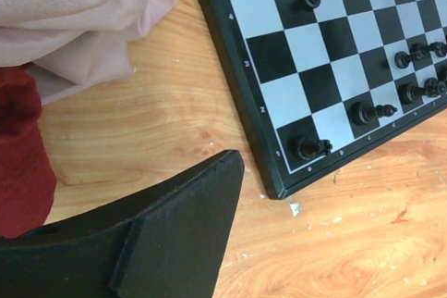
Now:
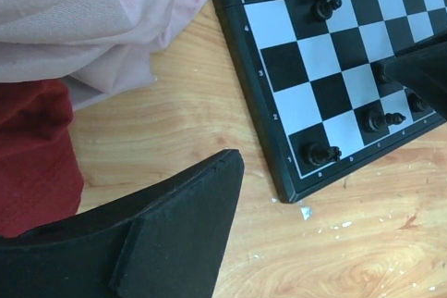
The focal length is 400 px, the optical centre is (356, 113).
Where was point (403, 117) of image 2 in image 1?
[394, 109]
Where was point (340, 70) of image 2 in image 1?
[329, 61]
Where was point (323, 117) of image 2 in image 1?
[312, 110]
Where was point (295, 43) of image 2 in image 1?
[283, 32]
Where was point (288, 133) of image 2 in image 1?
[276, 126]
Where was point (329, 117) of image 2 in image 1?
[318, 110]
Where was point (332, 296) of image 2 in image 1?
[323, 294]
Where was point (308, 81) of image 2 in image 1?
[296, 73]
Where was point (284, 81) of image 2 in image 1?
[272, 73]
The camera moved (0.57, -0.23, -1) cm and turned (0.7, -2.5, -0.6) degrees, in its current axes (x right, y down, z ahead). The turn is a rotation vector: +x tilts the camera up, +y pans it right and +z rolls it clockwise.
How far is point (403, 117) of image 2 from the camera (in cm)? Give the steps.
Same point in image 1: (394, 109)
Lens distortion: small
Corrected for the turn = (394, 109) rotated by (-0.7, 2.5, 0.6) degrees = (412, 114)
Shift in x = 412 − 403 = 9 px, too small to triangulate
Depth ≈ 31.0 cm
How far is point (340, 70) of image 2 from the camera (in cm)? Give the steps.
Same point in image 1: (329, 61)
Lens distortion: small
Corrected for the turn = (329, 61) rotated by (-0.7, 2.5, 0.6) degrees = (347, 66)
Shift in x = 347 − 340 = 7 px, too small to triangulate
Depth ≈ 32.0 cm
